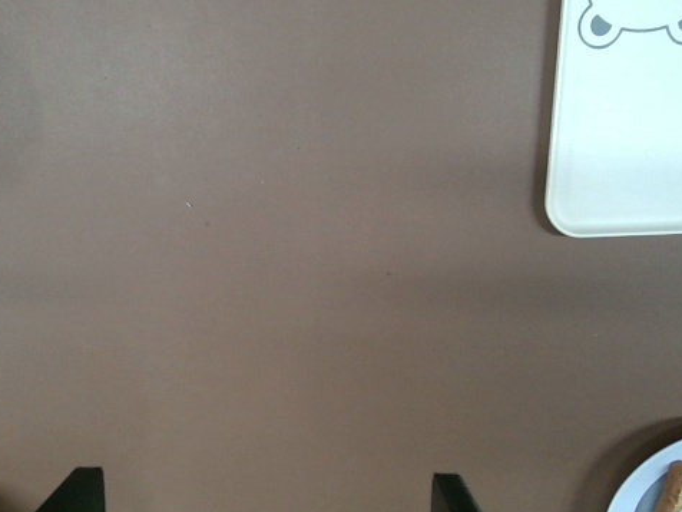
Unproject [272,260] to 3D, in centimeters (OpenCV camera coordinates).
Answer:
(-6.3, 0.4, 50.6)

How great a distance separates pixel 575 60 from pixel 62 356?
0.53 metres

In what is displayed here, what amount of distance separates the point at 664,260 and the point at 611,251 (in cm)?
5.0

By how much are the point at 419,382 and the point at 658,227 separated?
255 millimetres

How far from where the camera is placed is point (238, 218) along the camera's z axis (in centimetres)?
49.6

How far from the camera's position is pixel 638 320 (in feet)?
1.76

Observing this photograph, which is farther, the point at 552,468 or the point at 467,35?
the point at 552,468

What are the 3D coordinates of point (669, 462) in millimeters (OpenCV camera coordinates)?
(316, 199, 540)

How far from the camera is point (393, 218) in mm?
503

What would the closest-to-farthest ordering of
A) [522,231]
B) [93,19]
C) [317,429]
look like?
[93,19]
[522,231]
[317,429]

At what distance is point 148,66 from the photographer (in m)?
0.46

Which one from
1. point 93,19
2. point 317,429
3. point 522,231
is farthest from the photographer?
point 317,429

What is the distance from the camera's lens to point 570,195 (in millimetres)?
502

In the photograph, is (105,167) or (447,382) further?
(447,382)

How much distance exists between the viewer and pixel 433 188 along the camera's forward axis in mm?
498

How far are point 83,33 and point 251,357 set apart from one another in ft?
1.04

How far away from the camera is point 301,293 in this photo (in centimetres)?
51.5

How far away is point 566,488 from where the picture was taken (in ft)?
1.90

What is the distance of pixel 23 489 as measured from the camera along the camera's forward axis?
0.55 m

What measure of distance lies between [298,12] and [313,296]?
0.24m

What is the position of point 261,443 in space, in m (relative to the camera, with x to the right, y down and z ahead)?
(-0.081, 0.192, 0.551)

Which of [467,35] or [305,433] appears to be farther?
[305,433]

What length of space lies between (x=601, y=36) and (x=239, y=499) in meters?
0.55
